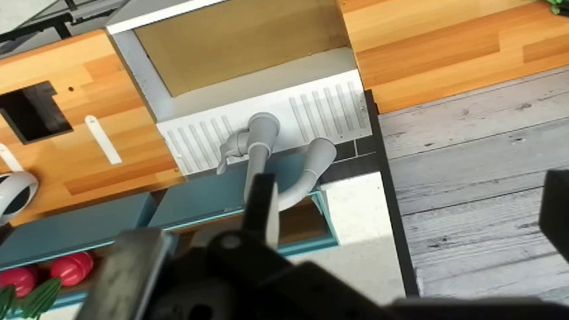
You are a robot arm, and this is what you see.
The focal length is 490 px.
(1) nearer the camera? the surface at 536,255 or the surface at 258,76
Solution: The surface at 536,255.
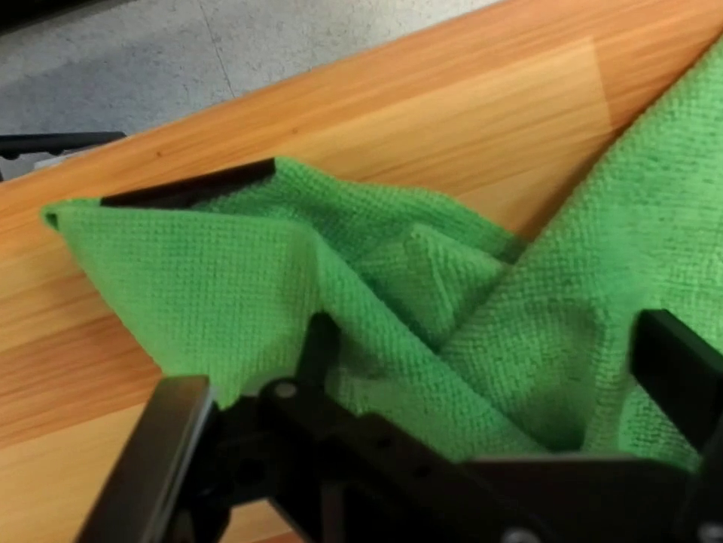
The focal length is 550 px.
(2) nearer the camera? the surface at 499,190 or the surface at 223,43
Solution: The surface at 499,190.
